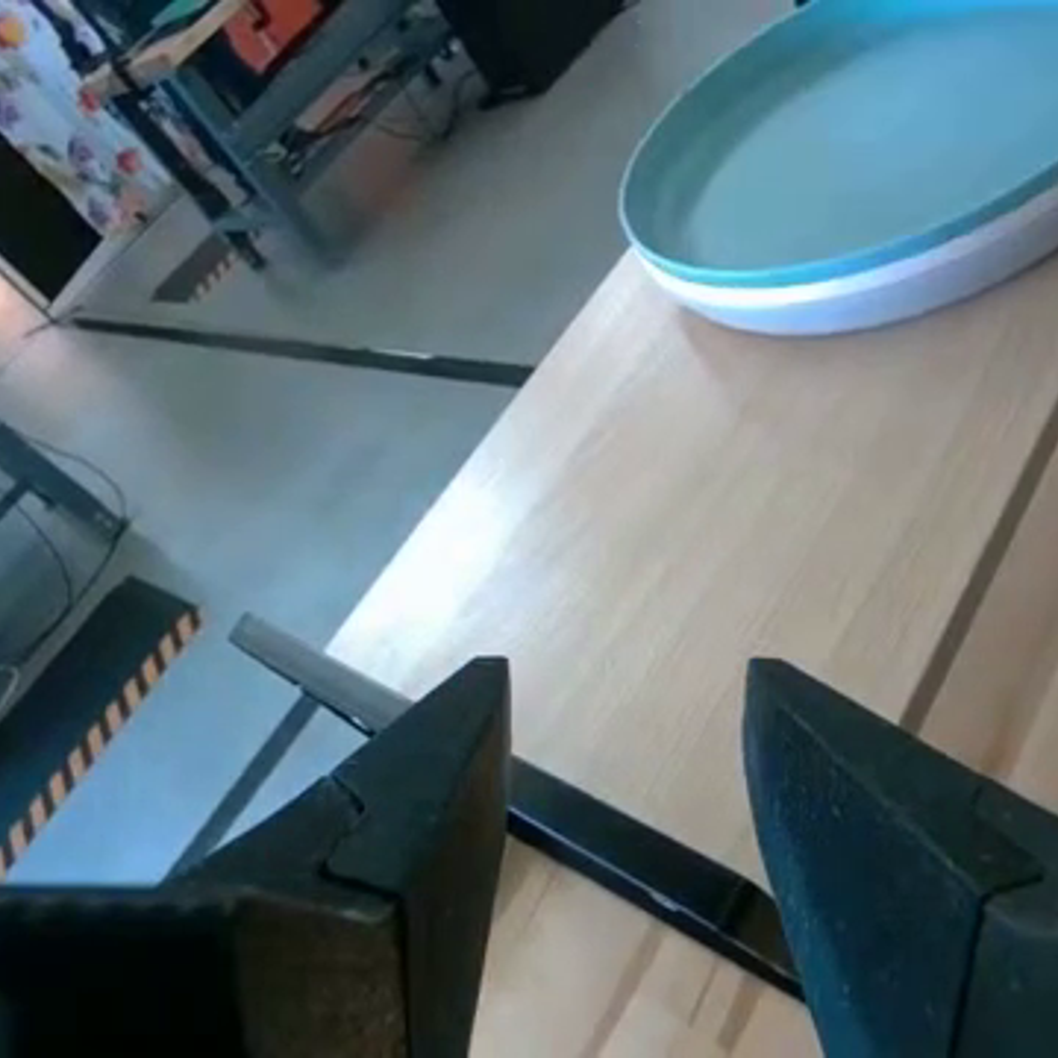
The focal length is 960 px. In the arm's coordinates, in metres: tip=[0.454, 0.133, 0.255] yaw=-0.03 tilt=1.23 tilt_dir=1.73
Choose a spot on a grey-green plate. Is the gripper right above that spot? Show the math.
Grey-green plate: at (897, 148)
Going straight down, the gripper lands: below the picture
Gap right in the picture ≈ 0.083 m
Gap up in the picture ≈ 0.290 m
Picture right, in the arm's axes = (cos(yaw), sin(yaw)) = (cos(-0.03), sin(-0.03)) = (1.000, -0.030)
Picture up, in the arm's axes = (-sin(yaw), cos(yaw)) = (0.030, 1.000)
Move = gap right * picture right + gap up * picture up = 0.083 * (1.000, -0.030) + 0.290 * (0.030, 1.000) = (0.092, 0.288) m
Goal = tip + move = (0.454, 0.133) + (0.092, 0.288) = (0.546, 0.421) m
Distance to move = sqrt(0.092^2 + 0.288^2) = 0.302 m
Lined up (within 0.02 m)? 0.302 >= 0.02, so no
